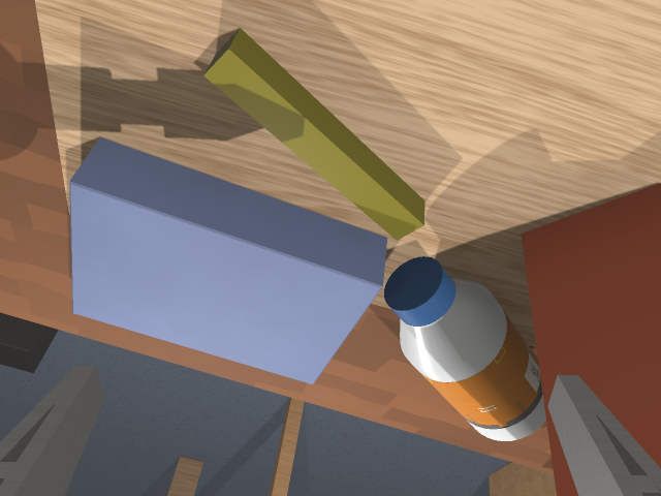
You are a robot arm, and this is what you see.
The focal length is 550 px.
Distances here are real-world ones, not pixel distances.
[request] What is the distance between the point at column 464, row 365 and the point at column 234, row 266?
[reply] 0.112 m
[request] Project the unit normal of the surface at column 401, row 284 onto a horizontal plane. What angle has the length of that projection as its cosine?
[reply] 0 deg
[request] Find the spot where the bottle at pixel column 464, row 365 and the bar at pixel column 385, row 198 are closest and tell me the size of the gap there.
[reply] 0.018 m
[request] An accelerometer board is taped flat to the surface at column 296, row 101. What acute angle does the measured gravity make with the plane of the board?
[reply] 1 deg
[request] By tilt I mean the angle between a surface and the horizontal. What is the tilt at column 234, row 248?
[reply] 0 deg
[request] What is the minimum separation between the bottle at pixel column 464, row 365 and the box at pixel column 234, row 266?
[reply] 0.004 m
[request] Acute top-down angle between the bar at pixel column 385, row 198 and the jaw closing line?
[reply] 44 deg
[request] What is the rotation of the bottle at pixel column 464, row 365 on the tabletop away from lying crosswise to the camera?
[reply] 55 deg
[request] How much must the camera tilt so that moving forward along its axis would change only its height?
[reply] 48 deg
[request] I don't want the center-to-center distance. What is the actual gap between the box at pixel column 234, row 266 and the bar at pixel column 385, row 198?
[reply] 0.015 m
